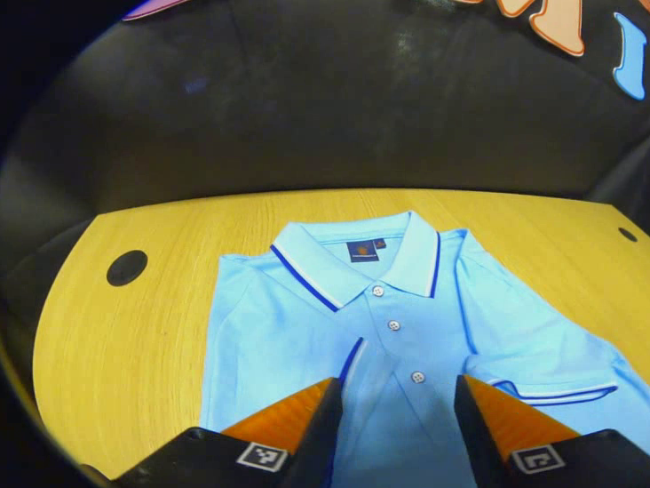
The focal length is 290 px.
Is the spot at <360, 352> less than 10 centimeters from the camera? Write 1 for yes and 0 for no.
0
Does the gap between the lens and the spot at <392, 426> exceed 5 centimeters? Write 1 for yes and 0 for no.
1
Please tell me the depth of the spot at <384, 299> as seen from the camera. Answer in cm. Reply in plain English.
The scene depth at the spot at <384, 299> is 20.3 centimeters.
